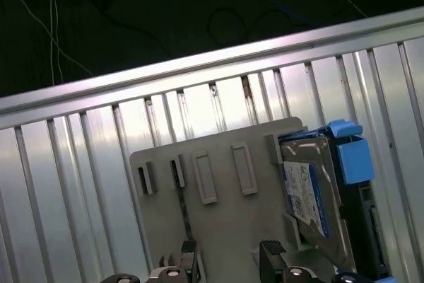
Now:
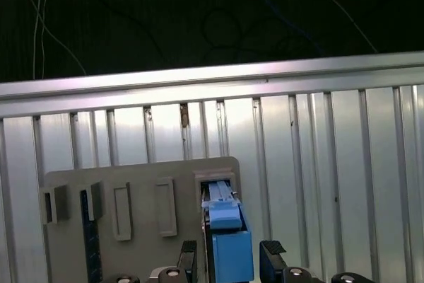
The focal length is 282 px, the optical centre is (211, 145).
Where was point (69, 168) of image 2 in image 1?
[150, 146]
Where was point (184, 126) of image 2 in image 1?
[246, 97]
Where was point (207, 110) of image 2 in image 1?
[265, 80]
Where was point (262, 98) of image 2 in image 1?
[313, 62]
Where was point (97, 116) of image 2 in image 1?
[168, 97]
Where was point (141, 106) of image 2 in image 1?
[207, 83]
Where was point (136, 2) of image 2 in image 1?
[142, 14]
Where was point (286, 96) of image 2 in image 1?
[333, 57]
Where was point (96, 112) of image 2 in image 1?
[167, 94]
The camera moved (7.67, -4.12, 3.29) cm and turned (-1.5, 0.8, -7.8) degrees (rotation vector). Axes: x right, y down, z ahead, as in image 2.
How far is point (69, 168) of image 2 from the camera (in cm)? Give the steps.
Same point in image 1: (150, 146)
Lens distortion: small
Corrected for the turn = (150, 146) rotated by (1.5, -0.8, 7.8) degrees = (147, 130)
Disparity in x = 147 - 69 = 78 px
Pixels from centre = 147 - 211 = -64 px
Depth = (focal length × move right - pixels from centre × move ahead) / disparity = (282 × 7.67 - (-64) × 3.29) / 78 = (2162.94 - (-210.56)) / 78 = 2373.5 / 78 = 30.4 cm
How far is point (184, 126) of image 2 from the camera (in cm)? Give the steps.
Same point in image 1: (246, 97)
Lens distortion: small
Corrected for the turn = (246, 97) rotated by (1.5, -0.8, 7.8) degrees = (249, 94)
Disparity in x = 249 - 184 = 65 px
Pixels from centre = 249 - 211 = 38 px
Depth = (focal length × move right - pixels from centre × move ahead) / disparity = (282 × 7.67 - 38 × 3.29) / 65 = (2162.94 - 125.02) / 65 = 2037.92 / 65 = 31.4 cm
